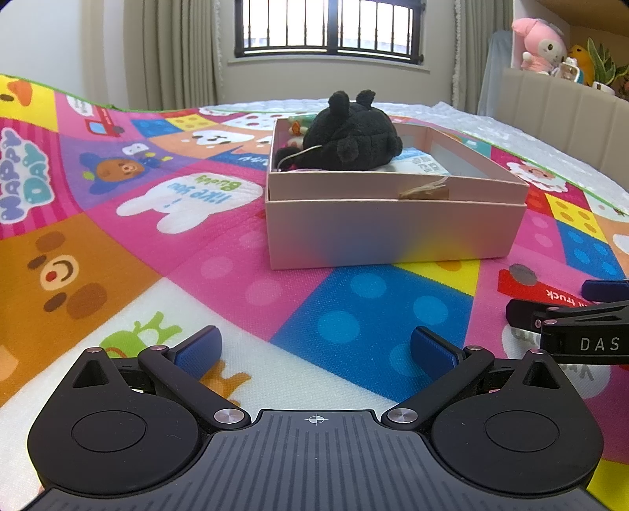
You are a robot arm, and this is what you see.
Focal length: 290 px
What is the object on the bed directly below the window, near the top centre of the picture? It is a pale pink open box with some small items in it, including a black plush toy.
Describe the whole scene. A gripper with dark fingers is held over a bed or similar surface covered with a colourful patchwork fabric of cartoon animals and polka dots. A pale pink box holding a black plush toy and other items sits on it, and part of another black device is visible at the right. Behind are a barred window, curtains, and a padded headboard with a pink plush toy and a plant above it.
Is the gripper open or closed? It is open.
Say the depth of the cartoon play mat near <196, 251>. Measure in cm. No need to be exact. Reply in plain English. That's 20 cm.
